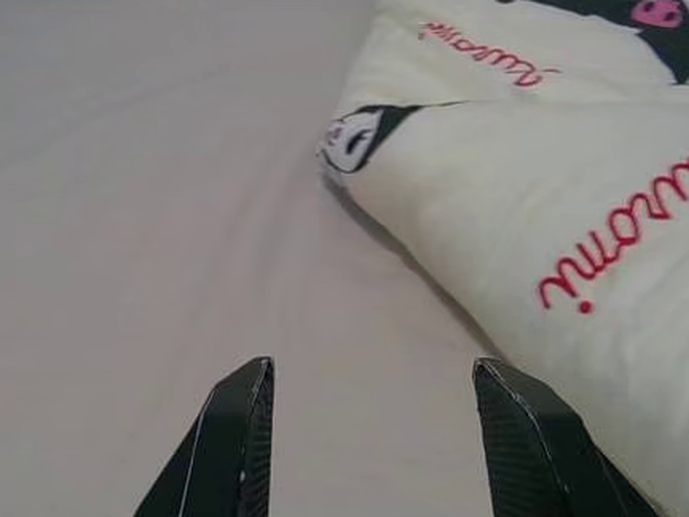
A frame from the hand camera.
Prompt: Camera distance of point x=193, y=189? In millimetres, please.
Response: About 564 millimetres.

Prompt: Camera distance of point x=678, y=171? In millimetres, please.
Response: About 368 millimetres.

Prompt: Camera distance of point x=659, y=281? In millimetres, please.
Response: About 336 millimetres.

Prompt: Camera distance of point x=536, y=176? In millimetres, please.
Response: About 387 millimetres.

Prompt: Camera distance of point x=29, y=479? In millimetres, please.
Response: About 381 millimetres.

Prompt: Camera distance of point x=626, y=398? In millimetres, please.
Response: About 325 millimetres.

